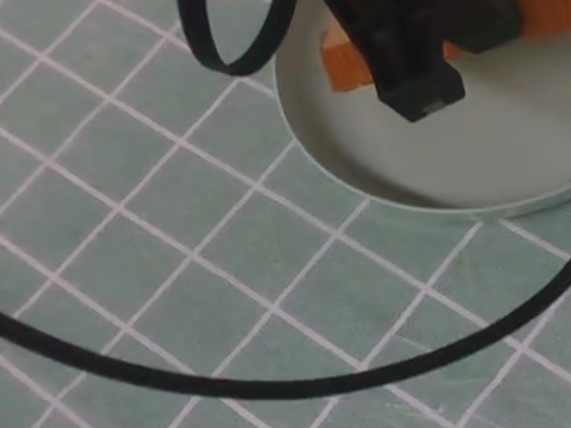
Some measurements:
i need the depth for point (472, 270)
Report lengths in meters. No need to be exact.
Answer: 0.49 meters
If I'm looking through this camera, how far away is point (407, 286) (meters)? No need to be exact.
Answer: 0.50 meters
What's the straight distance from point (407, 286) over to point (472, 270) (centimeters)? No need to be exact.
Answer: 3 centimeters
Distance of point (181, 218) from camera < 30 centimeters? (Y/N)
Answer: N
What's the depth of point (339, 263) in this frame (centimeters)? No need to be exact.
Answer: 52 centimeters
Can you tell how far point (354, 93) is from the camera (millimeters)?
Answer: 556 millimeters
